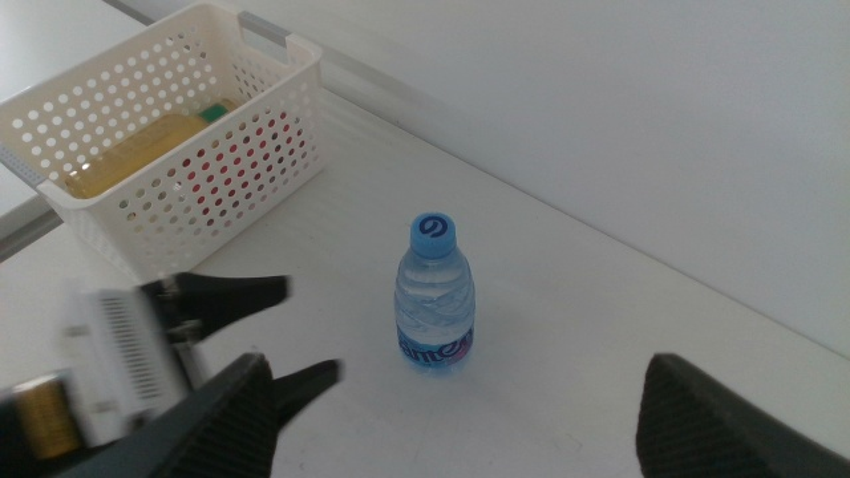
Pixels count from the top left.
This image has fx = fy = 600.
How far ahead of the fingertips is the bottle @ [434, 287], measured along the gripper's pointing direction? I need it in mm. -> Something like 281 millimeters.
